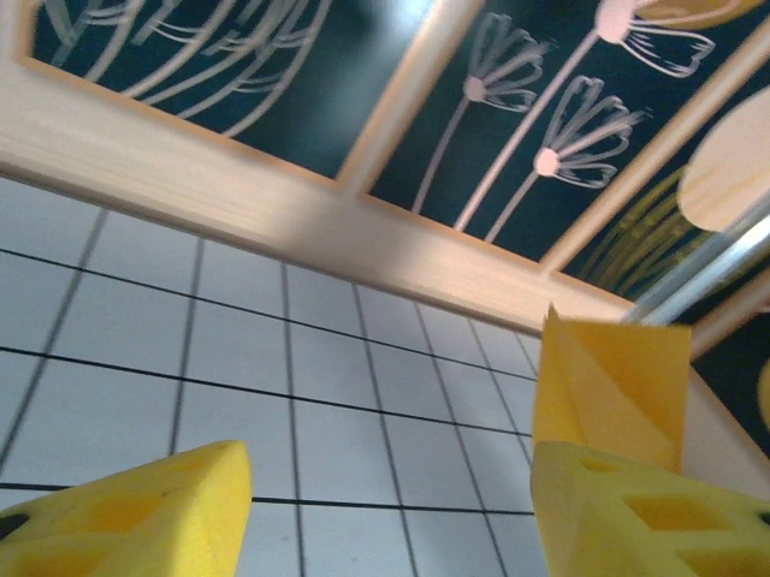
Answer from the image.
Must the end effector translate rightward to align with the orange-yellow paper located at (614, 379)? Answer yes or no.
yes
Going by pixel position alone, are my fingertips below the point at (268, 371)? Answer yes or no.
Yes.
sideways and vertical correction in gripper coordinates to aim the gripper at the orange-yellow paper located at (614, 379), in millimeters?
Shift 131 mm right and 94 mm down.
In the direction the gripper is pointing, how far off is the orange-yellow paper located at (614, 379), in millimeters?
Around 153 mm forward.
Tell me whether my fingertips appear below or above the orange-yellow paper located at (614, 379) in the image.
In the image, the fingertips are below the orange-yellow paper located at (614, 379).
